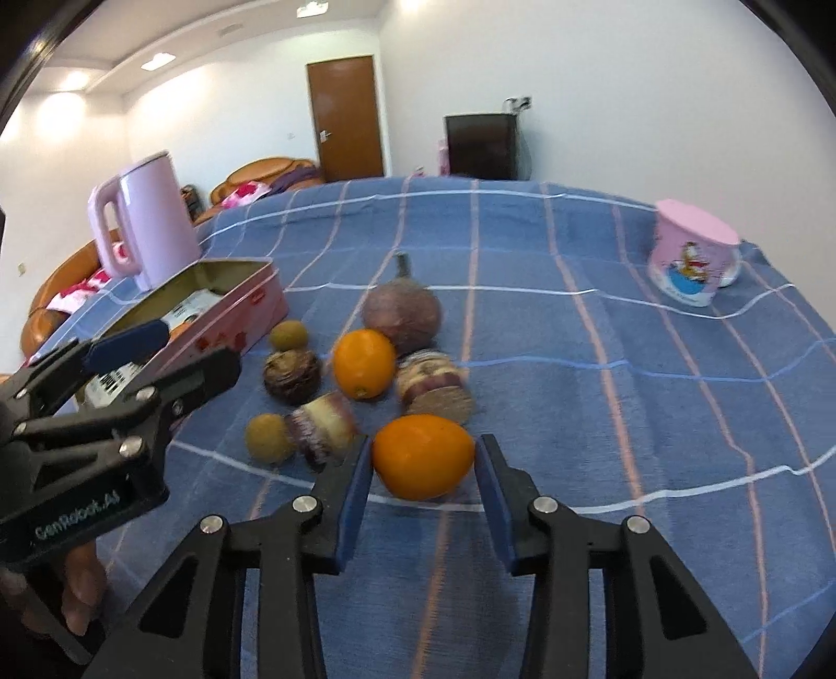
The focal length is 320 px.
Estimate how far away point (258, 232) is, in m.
0.413
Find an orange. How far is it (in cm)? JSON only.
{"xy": [422, 456], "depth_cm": 10.9}
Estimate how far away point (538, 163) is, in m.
1.304
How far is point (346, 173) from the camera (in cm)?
367.6
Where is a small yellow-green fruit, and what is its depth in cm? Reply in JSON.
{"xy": [268, 442], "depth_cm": 14.0}
